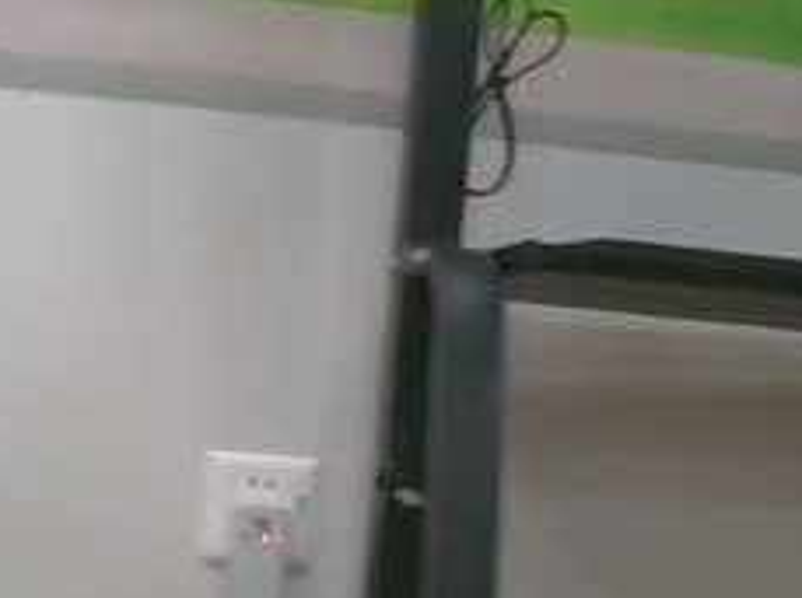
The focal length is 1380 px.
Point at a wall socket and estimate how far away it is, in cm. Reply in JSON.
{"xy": [239, 477], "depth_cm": 102.7}
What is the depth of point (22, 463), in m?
1.010
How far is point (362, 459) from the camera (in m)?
1.047
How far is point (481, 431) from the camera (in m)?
0.796
